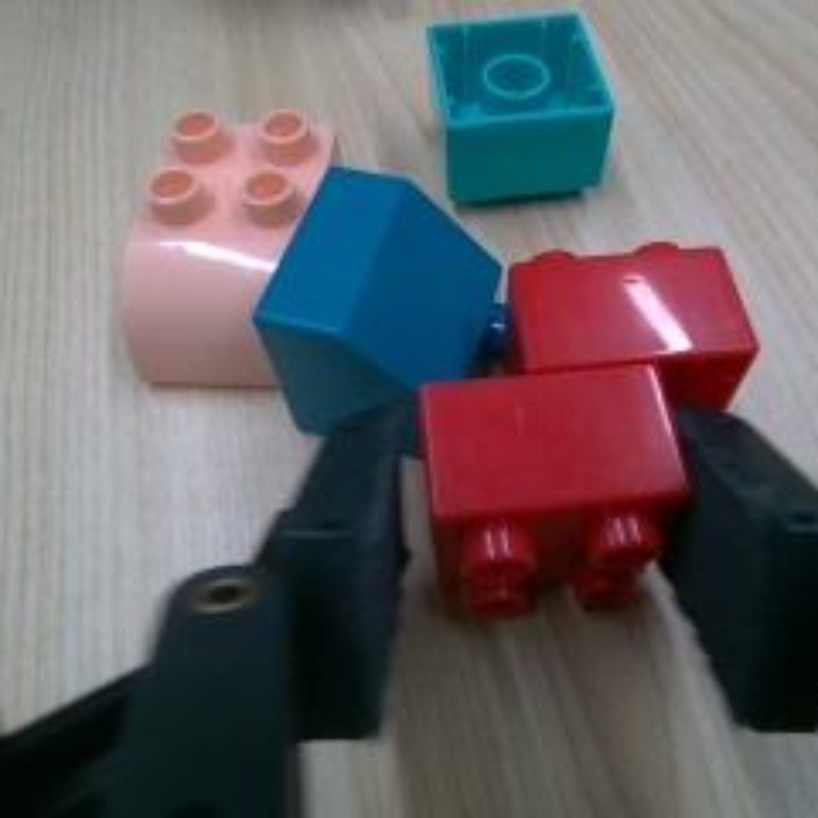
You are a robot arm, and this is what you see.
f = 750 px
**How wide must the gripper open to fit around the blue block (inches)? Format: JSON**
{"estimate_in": 1.3}

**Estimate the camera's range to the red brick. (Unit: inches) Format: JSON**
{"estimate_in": 3.6}

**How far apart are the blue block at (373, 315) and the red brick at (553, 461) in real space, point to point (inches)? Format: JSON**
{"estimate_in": 1.3}

